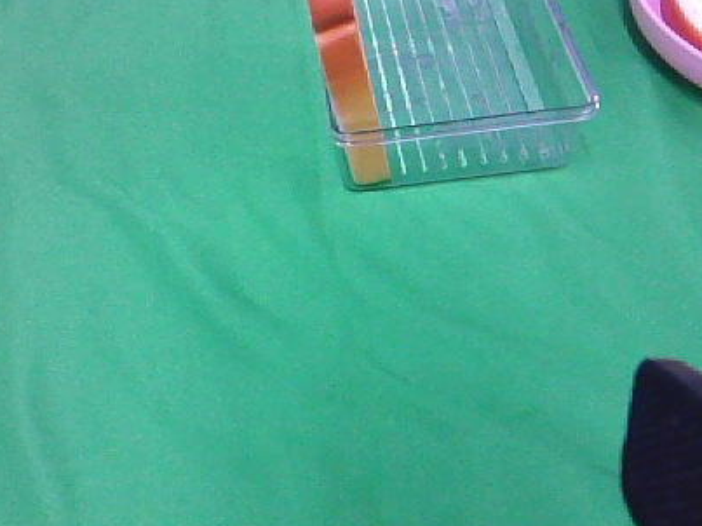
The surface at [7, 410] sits 0.390 metres from the camera.
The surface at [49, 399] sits 0.392 metres from the camera.
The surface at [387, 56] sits 0.518 metres from the camera.
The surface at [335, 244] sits 0.439 metres from the camera.
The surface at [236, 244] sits 0.440 metres from the camera.
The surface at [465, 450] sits 0.378 metres from the camera.
